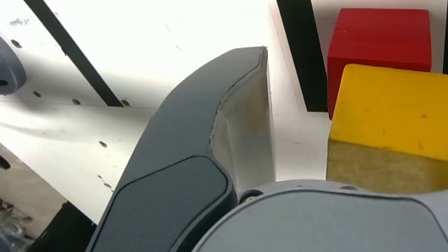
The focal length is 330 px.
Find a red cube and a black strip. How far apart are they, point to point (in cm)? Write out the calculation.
Red cube: at (374, 37), depth ≈ 14.2 cm
Black strip: at (81, 63), depth ≈ 26.8 cm
Gap in the image plane ≈ 19.6 cm
Depth gap = 26.8 - 14.2 = 12.6 cm
Total distance = √(gap in the image plane² + depth gap²) = √(19.6² + 12.6²) = 23.3 cm
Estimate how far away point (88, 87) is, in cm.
28.9
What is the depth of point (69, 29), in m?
0.24
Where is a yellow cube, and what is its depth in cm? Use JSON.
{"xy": [395, 139], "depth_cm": 10.6}
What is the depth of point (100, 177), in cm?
43.3
